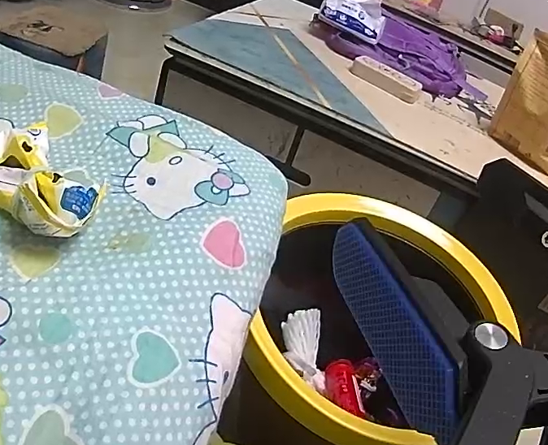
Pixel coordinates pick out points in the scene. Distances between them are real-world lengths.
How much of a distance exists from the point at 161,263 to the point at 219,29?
0.873 m

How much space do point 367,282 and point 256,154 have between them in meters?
0.308

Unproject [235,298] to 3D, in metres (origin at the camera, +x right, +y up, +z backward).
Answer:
(-0.020, -0.043, -0.282)

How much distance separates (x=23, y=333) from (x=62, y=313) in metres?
0.022

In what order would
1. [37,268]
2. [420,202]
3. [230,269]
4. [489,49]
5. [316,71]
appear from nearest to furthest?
[37,268]
[230,269]
[420,202]
[316,71]
[489,49]

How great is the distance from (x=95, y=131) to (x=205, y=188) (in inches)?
3.75

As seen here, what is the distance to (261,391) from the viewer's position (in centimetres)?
35.1

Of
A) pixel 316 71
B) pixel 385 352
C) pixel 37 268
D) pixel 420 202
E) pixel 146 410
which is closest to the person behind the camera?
pixel 385 352

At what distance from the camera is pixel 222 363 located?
0.249 meters

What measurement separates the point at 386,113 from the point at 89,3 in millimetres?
1792

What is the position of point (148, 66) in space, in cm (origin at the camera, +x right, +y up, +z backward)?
(-46.4, 58.5, -176.5)

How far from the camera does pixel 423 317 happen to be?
0.094m

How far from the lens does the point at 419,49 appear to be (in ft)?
3.798

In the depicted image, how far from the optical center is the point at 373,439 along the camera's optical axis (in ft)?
0.969

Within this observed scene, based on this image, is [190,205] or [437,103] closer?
[190,205]

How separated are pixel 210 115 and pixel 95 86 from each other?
56.5 cm

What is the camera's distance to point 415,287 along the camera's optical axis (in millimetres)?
100

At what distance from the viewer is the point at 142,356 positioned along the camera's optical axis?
0.735ft

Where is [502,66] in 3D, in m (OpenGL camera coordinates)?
(0.930, 0.530, -1.769)

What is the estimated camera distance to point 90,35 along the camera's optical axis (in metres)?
1.265

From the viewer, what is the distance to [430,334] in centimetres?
9.0

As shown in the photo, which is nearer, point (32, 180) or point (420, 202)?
point (32, 180)

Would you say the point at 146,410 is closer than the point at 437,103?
Yes
